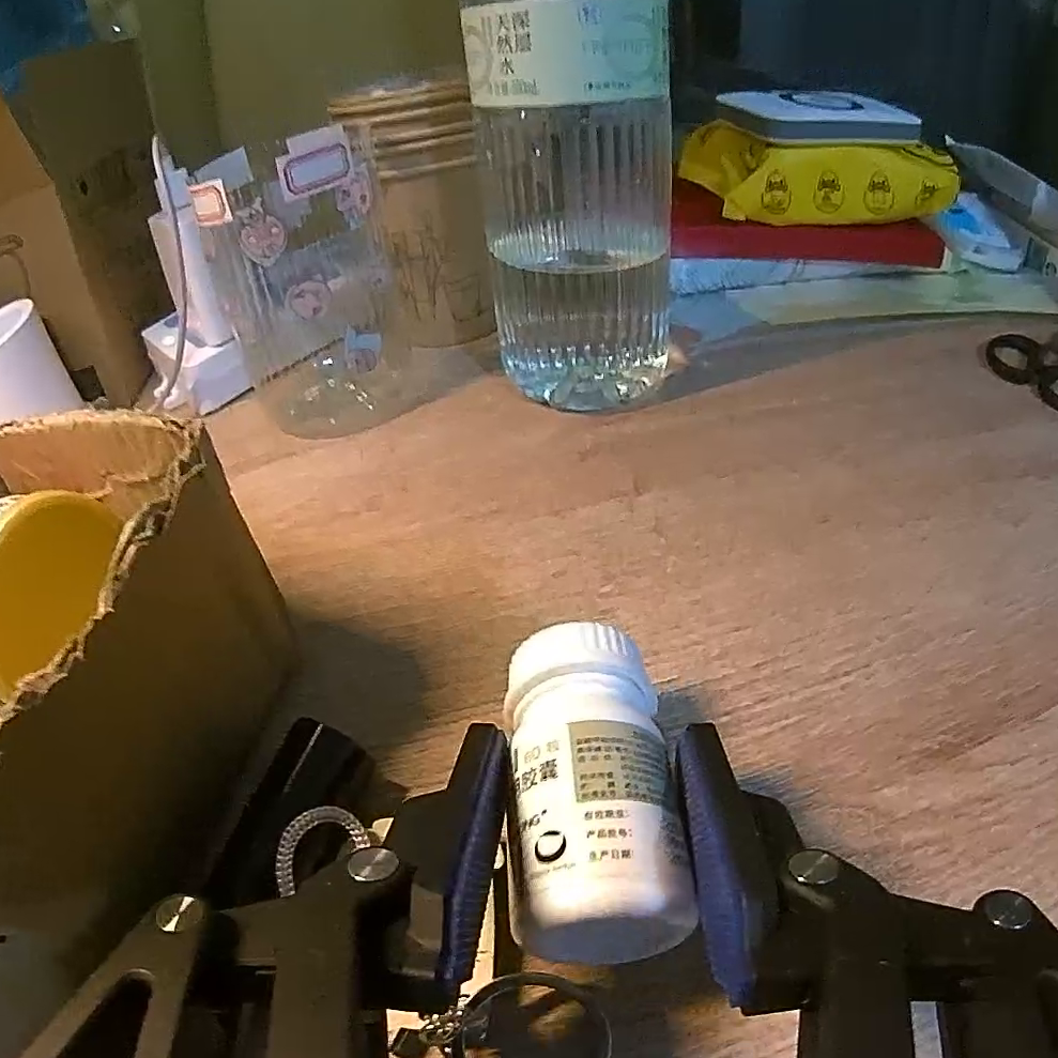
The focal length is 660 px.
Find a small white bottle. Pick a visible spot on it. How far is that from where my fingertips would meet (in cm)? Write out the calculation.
Where the fingertips would meet: at (594, 750), depth ≈ 12.9 cm
Small white bottle: at (601, 885), depth ≈ 8.7 cm
Forward = object depth - fingertip depth = 8.7 - 12.9 = -4.2 cm
Right of the fingertips ≈ 0.1 cm
Down from the fingertips ≈ 0.9 cm
Total distance = √(forward² + right² + down²) = √((-4.2)² + 0.1² + 0.9²) = 4.3 cm
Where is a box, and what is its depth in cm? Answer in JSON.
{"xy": [91, 787], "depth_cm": 8.3}
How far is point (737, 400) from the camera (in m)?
0.231
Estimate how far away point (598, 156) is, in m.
0.161
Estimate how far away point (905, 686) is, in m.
0.151
